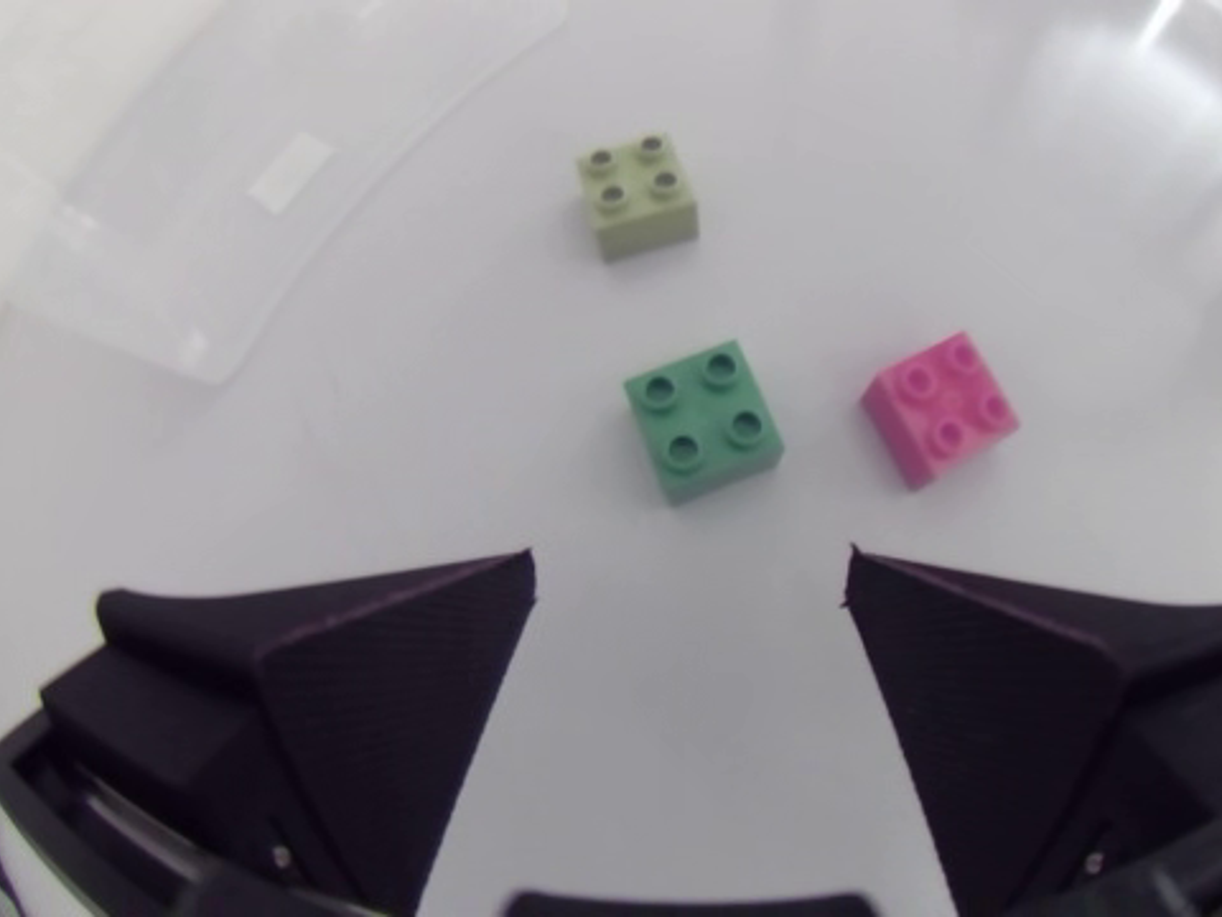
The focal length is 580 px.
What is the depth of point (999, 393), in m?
0.140
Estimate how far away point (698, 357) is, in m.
0.145
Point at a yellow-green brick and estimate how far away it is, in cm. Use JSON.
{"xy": [637, 194], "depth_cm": 16.2}
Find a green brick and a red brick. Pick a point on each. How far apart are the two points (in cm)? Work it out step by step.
Green brick: at (706, 419), depth ≈ 14.1 cm
Red brick: at (940, 406), depth ≈ 14.0 cm
Offset in the image plane ≈ 6.1 cm
Depth offset = 14.1 − 14.0 = 0.1 cm
Total distance = √(offset in the image plane² + depth offset²) = √(6.1² + 0.1²) = 6.1 cm
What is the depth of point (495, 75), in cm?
21.0
